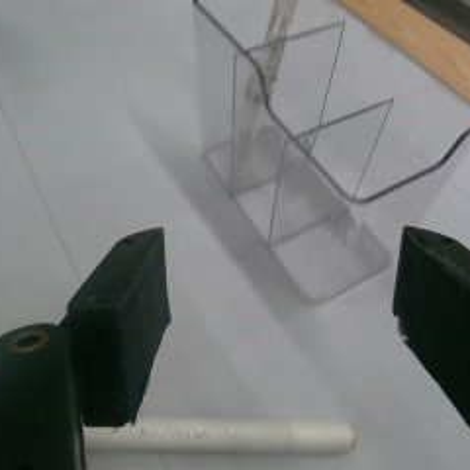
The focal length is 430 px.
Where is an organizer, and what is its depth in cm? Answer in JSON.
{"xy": [367, 153], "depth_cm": 21.4}
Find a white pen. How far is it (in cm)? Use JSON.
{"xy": [167, 435], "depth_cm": 17.4}
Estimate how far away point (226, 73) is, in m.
0.191
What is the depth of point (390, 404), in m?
0.194
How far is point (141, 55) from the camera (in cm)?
33.5
